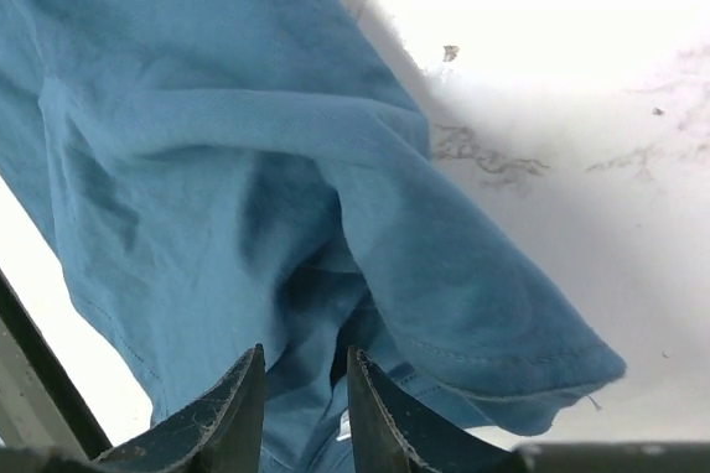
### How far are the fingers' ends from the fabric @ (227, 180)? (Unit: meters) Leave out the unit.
0.082

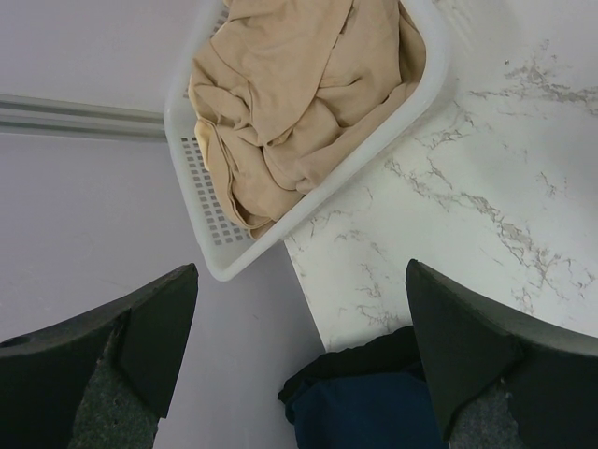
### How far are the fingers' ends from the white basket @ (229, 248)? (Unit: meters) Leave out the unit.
0.312

